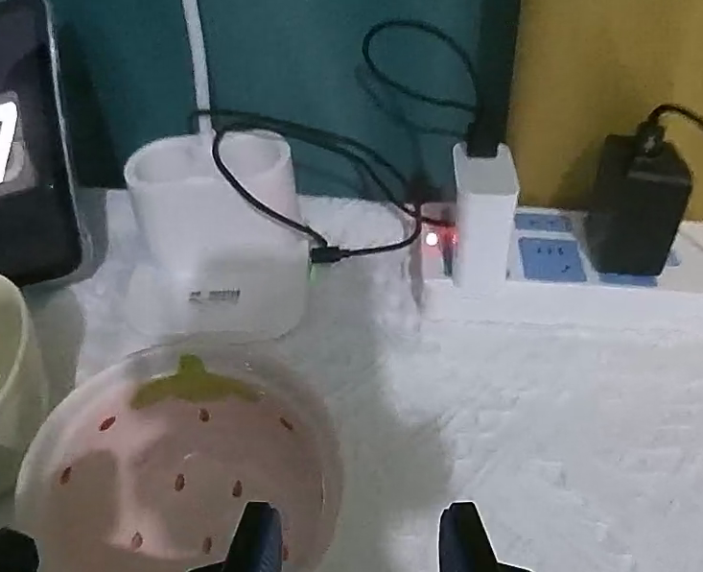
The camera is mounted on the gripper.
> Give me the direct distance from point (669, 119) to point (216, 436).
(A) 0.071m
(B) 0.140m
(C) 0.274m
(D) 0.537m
C
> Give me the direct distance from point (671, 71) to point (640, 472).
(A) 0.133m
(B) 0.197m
B
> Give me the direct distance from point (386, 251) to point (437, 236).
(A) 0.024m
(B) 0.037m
B
